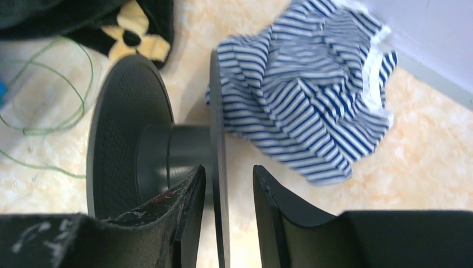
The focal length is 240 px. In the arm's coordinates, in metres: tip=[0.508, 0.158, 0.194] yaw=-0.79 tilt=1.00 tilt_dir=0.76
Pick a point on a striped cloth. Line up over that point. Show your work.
Striped cloth: at (306, 71)
Where the gripper would land: (227, 167)
Gap right in the image ≈ 0.093 m
Gap up in the image ≈ 0.116 m
Image right, in the arm's axes = (cos(yaw), sin(yaw)) = (cos(-0.79), sin(-0.79)) = (0.704, -0.710)
Image up, in the arm's axes = (-sin(yaw), cos(yaw)) = (0.710, 0.704)
Move = gap right × image right + gap up × image up = 0.093 × (0.704, -0.710) + 0.116 × (0.710, 0.704) = (0.148, 0.016) m
Goal = tip + move = (0.508, 0.158) + (0.148, 0.016) = (0.656, 0.174) m
Length of the move = √(0.148² + 0.016²) = 0.149 m
Lined up to begin with (within 0.02 m)? 0.149 ≥ 0.02, so no
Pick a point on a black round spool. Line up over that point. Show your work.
Black round spool: at (145, 152)
Where the gripper would land: (227, 167)
Gap right in the image ≈ -0.070 m
Gap up in the image ≈ 0.013 m
Image right, in the arm's axes = (cos(yaw), sin(yaw)) = (cos(-0.79), sin(-0.79)) = (0.704, -0.710)
Image up, in the arm's axes = (-sin(yaw), cos(yaw)) = (0.710, 0.704)
Move = gap right × image right + gap up × image up = -0.070 × (0.704, -0.710) + 0.013 × (0.710, 0.704) = (-0.040, 0.059) m
Goal = tip + move = (0.508, 0.158) + (-0.040, 0.059) = (0.468, 0.217) m
Length of the move = √((-0.040)² + 0.059²) = 0.071 m
Lined up to begin with (within 0.02 m)? 0.071 ≥ 0.02, so no
